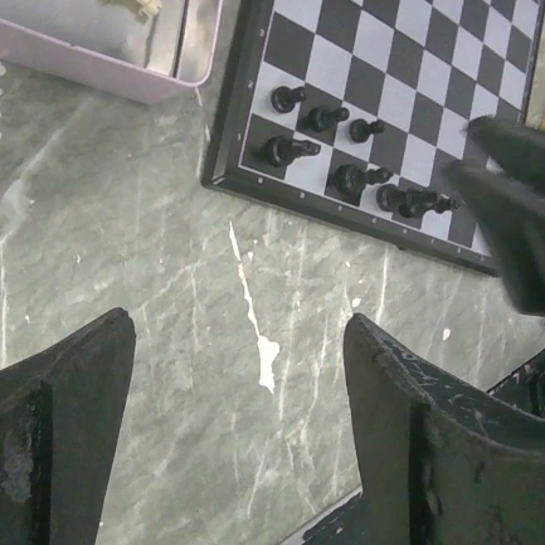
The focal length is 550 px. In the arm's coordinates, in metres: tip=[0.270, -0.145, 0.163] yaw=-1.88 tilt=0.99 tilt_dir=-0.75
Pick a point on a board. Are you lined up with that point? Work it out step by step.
Board: pixel (399, 29)
Going straight down, the gripper lands at: (81, 277)
Offset right in the image ~ 0.210 m
Offset up in the image ~ 0.167 m
Image right, in the arm's axes = (cos(yaw), sin(yaw)) = (cos(-1.88), sin(-1.88)) = (-0.304, -0.953)
Image up, in the arm's axes = (-sin(yaw), cos(yaw)) = (0.953, -0.304)
Move = offset right * image right + offset up * image up = 0.210 * (-0.304, -0.953) + 0.167 * (0.953, -0.304) = (0.095, -0.251) m
New position = tip + move = (0.270, -0.145) + (0.095, -0.251) = (0.365, -0.396) m
Distance to move = sqrt(0.095**2 + (-0.251)**2) = 0.268 m
Lined up (within 0.02 m)? 0.268 >= 0.02, so no
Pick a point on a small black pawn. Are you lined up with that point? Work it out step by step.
Small black pawn: pixel (288, 96)
Going straight down, the gripper lands at: (81, 277)
Offset right in the image ~ 0.115 m
Offset up in the image ~ 0.106 m
Image right, in the arm's axes = (cos(yaw), sin(yaw)) = (cos(-1.88), sin(-1.88)) = (-0.304, -0.953)
Image up, in the arm's axes = (-sin(yaw), cos(yaw)) = (0.953, -0.304)
Move = offset right * image right + offset up * image up = 0.115 * (-0.304, -0.953) + 0.106 * (0.953, -0.304) = (0.066, -0.142) m
New position = tip + move = (0.270, -0.145) + (0.066, -0.142) = (0.336, -0.287) m
Distance to move = sqrt(0.066**2 + (-0.142)**2) = 0.157 m
Lined up (within 0.02 m)? 0.157 >= 0.02, so no
